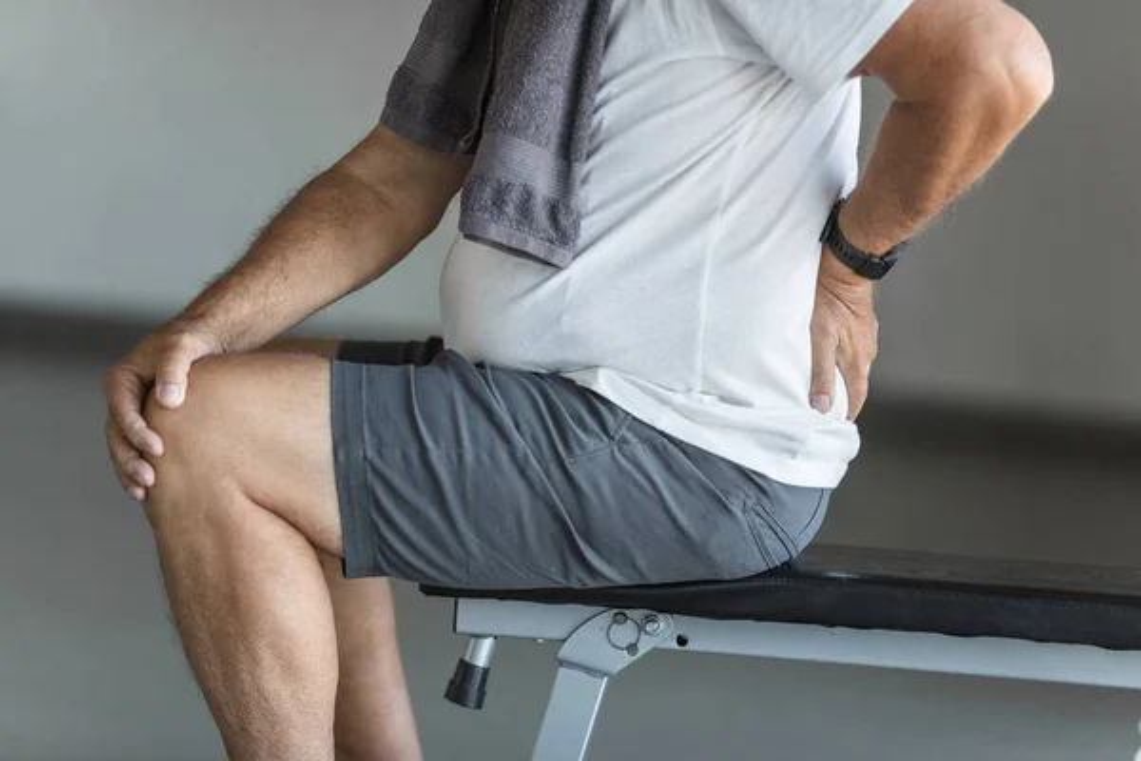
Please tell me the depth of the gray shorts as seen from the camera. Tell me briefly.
6.1 feet, roughly.
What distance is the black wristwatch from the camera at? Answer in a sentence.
I'd say 6.3 feet.
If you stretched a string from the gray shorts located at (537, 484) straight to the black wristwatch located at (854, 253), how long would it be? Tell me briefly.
approx 1.1 feet
